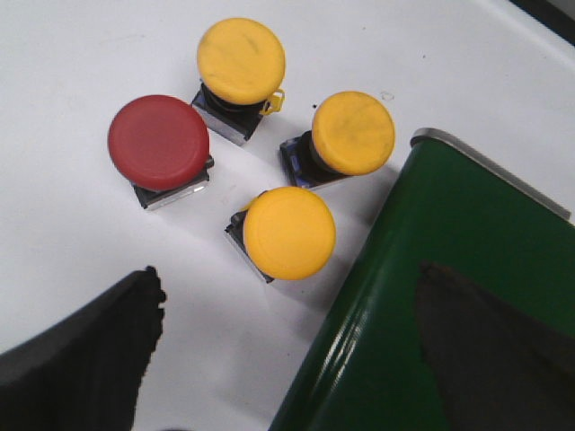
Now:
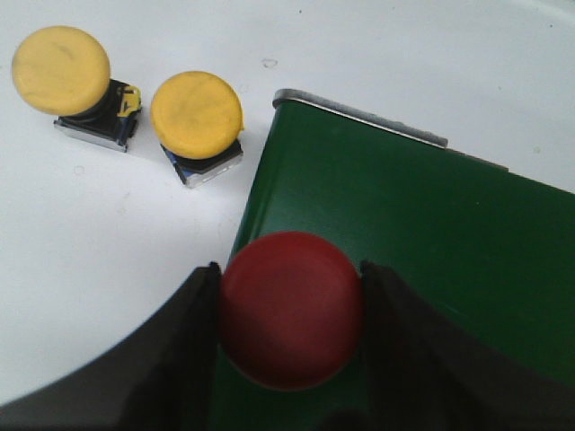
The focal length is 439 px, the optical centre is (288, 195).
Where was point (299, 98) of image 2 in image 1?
[446, 140]
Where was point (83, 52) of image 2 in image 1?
[267, 49]
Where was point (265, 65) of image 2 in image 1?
[383, 98]
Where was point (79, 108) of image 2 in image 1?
[251, 100]
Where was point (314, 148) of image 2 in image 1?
[450, 191]
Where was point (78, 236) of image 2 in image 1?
[180, 215]
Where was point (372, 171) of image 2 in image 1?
[497, 226]
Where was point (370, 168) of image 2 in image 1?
[496, 222]
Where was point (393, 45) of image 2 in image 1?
[500, 108]
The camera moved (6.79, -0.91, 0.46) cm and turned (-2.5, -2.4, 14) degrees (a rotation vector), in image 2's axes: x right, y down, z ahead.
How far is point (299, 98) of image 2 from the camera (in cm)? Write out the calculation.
In image 1: (446, 140)
Lens distortion: small
Corrected for the turn = (446, 140) rotated by (2.5, 2.4, -14) degrees = (447, 80)
Disparity in x = 447 − 299 = 148 px
Pixels from centre = 447 − 288 = 159 px
Depth = (focal length × move right − pixels from centre × move ahead) ÷ disparity = (439 × 6.79 − 159 × 0.46) ÷ 148 = (2980.81 − 73.14) ÷ 148 = 2907.67 ÷ 148 = 19.6 cm
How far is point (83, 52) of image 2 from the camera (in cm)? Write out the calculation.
In image 1: (267, 49)
Lens distortion: small
Corrected for the turn = (267, 49) rotated by (2.5, 2.4, -14) degrees = (248, 35)
Disparity in x = 248 − 83 = 165 px
Pixels from centre = 248 − 288 = -40 px
Depth = (focal length × move right − pixels from centre × move ahead) ÷ disparity = (439 × 6.79 − (-40) × 0.46) ÷ 165 = (2980.81 − (-18.4)) ÷ 165 = 2999.21 ÷ 165 = 18.2 cm
